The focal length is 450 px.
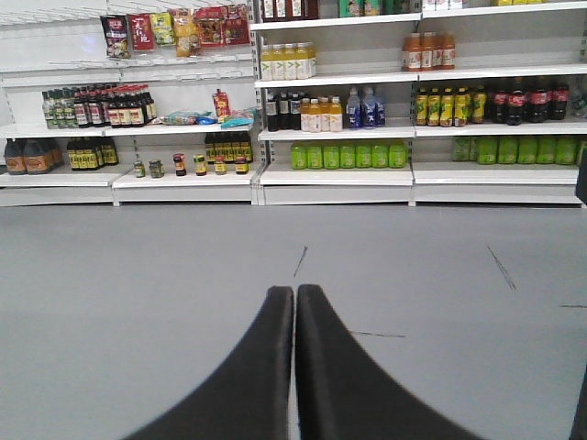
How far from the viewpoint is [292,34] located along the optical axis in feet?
8.683

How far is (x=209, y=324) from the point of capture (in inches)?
65.03

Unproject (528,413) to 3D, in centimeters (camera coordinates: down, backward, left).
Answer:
(54.5, -120.7, -62.3)

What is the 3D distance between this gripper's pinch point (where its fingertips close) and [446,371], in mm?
1405

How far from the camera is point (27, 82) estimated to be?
303.4cm

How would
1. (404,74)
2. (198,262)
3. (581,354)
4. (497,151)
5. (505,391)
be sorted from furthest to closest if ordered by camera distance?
(497,151), (404,74), (198,262), (581,354), (505,391)

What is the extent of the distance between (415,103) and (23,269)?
2.210 meters

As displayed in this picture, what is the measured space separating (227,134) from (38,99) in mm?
1333

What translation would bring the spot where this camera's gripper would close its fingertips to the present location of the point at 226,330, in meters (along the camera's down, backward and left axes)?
(0.407, -1.491, 0.235)

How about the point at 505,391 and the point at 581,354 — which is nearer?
the point at 505,391

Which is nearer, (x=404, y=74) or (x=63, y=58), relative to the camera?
(x=404, y=74)

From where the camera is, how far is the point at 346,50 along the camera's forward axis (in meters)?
2.651

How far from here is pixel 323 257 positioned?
2.061 meters

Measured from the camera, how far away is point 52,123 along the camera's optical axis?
113.24 inches

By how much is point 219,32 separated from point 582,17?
1.977 m

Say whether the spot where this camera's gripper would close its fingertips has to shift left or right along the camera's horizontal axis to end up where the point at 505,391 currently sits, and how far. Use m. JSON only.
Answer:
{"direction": "right", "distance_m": 0.596}

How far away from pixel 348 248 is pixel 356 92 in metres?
0.933

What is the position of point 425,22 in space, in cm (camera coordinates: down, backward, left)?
(-102.2, -251.3, -73.0)

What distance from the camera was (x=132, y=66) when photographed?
287.6cm

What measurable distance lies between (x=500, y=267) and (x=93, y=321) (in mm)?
1630

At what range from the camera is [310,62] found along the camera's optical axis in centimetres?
249.9

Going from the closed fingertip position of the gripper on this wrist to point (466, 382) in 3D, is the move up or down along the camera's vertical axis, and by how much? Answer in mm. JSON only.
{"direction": "down", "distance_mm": 477}

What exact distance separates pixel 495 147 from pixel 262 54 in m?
1.402

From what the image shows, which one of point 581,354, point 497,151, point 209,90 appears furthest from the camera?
point 209,90

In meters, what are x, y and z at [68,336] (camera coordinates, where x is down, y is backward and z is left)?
(0.464, -1.639, 0.801)

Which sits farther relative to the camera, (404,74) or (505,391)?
(404,74)

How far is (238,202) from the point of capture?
2.763 m
